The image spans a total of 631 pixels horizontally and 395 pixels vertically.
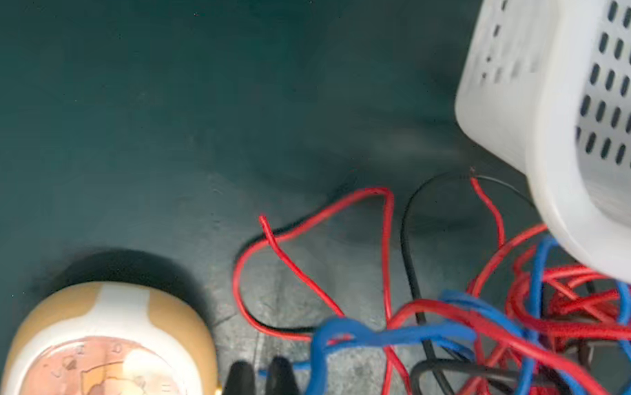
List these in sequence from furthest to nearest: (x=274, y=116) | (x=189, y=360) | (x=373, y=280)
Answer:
1. (x=373, y=280)
2. (x=274, y=116)
3. (x=189, y=360)

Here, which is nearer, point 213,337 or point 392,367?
point 213,337

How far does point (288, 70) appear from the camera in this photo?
24.1 cm

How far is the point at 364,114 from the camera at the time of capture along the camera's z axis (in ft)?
0.832

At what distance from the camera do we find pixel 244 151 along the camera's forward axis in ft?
0.795

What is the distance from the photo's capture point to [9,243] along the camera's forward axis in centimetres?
22.3

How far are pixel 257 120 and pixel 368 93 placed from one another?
0.062 metres

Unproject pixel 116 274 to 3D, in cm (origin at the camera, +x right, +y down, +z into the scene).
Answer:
(-10.4, 3.7, 23.8)

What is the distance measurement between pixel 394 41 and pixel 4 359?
0.257m

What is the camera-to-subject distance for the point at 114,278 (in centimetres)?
23.8

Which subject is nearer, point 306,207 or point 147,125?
point 147,125

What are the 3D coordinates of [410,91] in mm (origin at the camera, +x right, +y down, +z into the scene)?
(50, -55, 257)

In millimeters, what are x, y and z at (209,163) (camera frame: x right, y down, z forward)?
(-57, -18, 239)

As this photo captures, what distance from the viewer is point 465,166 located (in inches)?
10.66

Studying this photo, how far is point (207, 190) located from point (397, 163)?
0.104 m

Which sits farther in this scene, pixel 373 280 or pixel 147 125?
pixel 373 280

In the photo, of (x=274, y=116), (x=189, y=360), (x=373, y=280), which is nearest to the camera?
(x=189, y=360)

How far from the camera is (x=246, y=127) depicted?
0.241m

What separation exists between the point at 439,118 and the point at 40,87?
8.32 inches

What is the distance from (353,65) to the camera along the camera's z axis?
248mm

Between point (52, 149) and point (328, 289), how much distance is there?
6.34 inches

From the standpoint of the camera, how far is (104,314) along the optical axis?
206 mm

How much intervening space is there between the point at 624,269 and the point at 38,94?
0.255 metres
